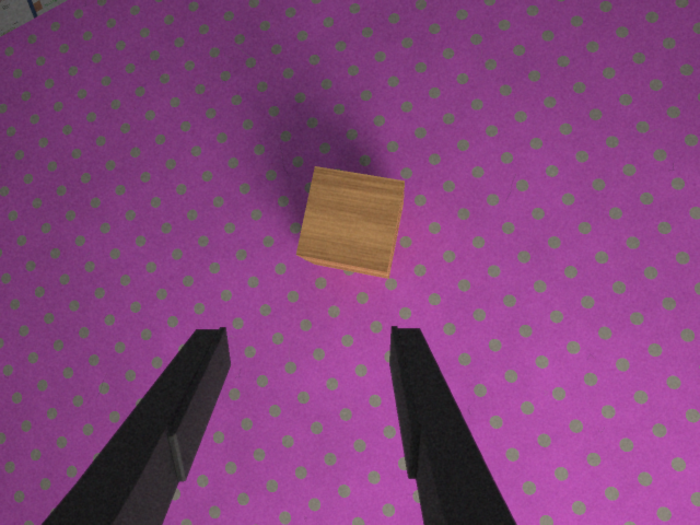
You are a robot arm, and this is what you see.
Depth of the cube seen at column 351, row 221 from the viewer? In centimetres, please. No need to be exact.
23
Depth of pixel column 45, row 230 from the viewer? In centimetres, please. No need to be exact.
30
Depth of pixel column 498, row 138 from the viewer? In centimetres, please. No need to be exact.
27
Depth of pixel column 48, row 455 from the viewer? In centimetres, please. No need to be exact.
28
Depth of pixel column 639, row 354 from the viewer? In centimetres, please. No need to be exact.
25
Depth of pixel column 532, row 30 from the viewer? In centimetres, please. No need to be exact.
28
